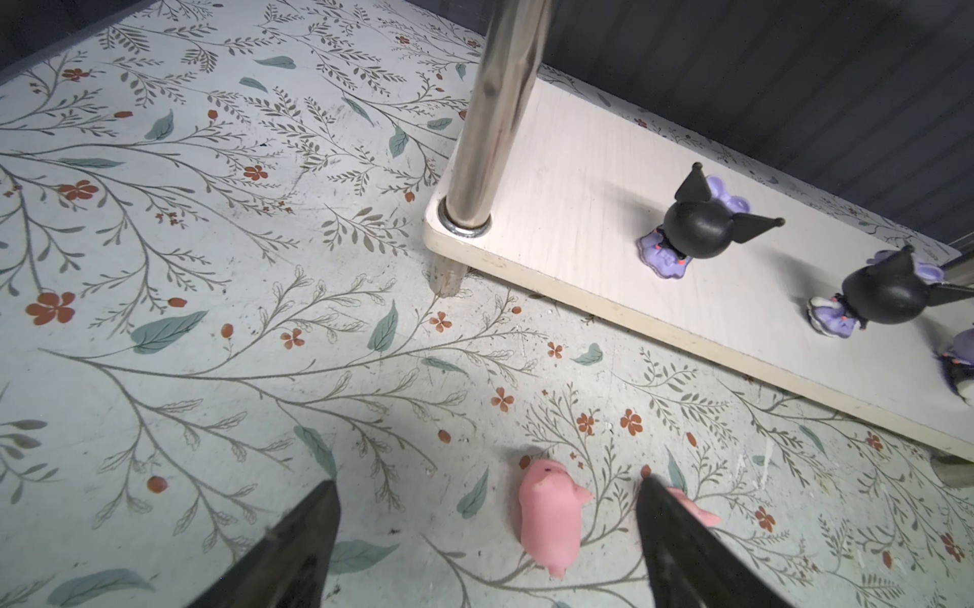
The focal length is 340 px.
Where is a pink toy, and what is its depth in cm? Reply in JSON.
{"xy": [553, 499], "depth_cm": 17.0}
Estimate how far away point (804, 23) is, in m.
0.412
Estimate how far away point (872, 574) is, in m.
0.231
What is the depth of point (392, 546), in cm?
16.4
